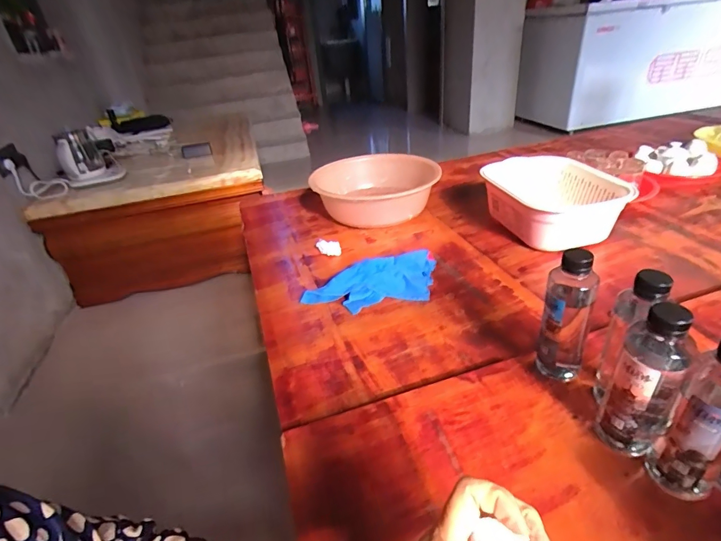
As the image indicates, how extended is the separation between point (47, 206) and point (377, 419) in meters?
1.624

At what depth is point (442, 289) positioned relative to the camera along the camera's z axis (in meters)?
0.755

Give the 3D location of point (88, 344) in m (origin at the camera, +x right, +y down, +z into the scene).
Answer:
(-1.112, 0.301, 1.651)

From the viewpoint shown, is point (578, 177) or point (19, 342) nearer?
point (578, 177)

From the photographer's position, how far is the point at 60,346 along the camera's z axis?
5.309 feet

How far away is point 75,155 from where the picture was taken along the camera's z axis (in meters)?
1.615

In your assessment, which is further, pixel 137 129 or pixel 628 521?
pixel 137 129

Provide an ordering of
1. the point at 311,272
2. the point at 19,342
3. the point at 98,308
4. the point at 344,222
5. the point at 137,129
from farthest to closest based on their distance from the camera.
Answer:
the point at 137,129
the point at 98,308
the point at 19,342
the point at 344,222
the point at 311,272

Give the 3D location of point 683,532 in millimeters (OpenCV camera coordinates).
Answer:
(296, 240, 371)

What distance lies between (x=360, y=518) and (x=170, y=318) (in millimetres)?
1622

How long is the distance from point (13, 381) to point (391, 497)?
1611 millimetres

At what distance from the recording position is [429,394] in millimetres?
530

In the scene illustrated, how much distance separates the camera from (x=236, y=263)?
1.859 meters

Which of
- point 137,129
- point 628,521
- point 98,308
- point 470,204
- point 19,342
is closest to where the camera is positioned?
point 628,521

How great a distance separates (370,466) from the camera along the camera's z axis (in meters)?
0.452

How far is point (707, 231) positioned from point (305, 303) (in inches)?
33.31

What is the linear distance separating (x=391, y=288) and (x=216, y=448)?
71.8cm

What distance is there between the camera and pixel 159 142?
2.099m

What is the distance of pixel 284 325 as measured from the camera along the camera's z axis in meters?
0.724

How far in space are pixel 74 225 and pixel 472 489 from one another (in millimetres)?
1868

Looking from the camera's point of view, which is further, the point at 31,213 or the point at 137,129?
the point at 137,129

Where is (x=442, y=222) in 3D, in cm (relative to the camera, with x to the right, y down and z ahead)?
(20.7, -12.1, 101.7)

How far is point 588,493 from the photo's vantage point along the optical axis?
0.405m
